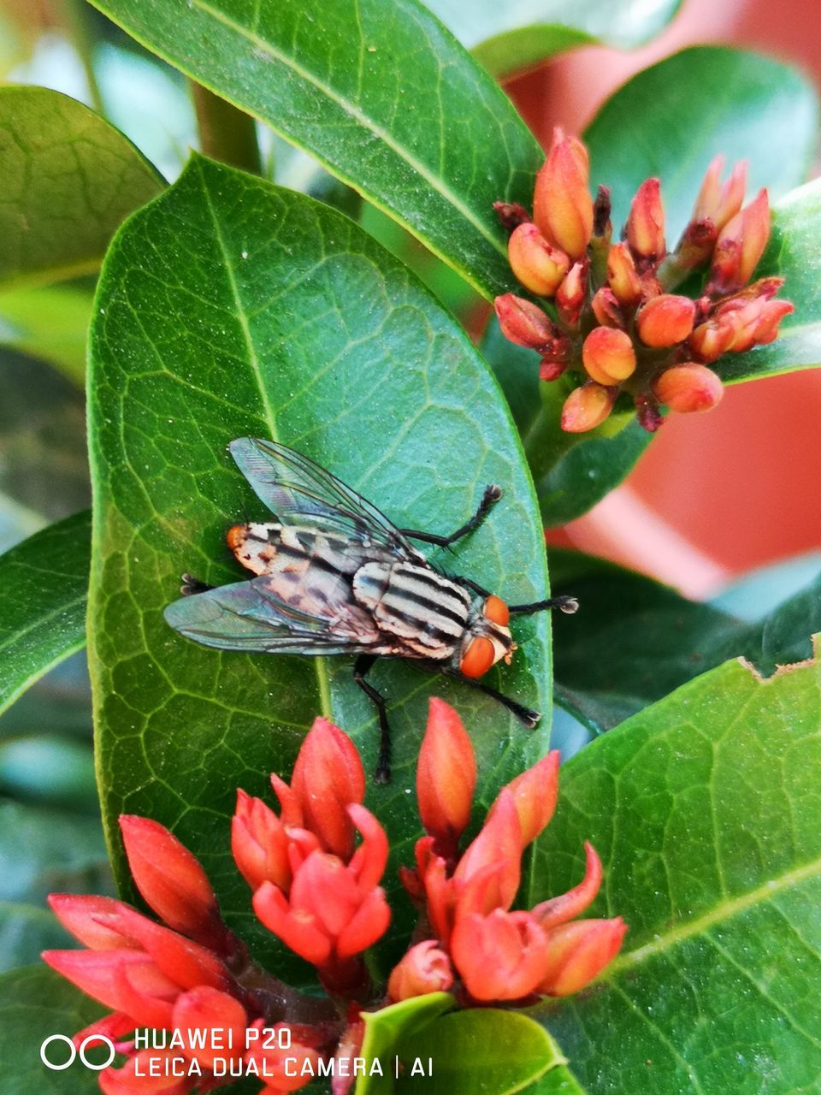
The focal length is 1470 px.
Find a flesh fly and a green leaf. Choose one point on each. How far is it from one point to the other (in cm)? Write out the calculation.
Flesh fly: pixel (349, 585), depth ≈ 6.8 cm
Green leaf: pixel (178, 497), depth ≈ 5.6 cm
Gap in the image plane ≈ 0.7 cm
Depth gap = 6.8 - 5.6 = 1.2 cm
Straight-line distance = √(gap in the image plane² + depth gap²) = √(0.7² + 1.2²) = 1.4 cm
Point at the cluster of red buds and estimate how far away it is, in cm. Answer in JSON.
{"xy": [637, 290], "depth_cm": 5.9}
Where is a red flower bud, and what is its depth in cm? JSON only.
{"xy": [445, 778], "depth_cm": 5.3}
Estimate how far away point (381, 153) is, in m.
0.060
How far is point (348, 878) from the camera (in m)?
0.048
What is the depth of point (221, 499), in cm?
5.8
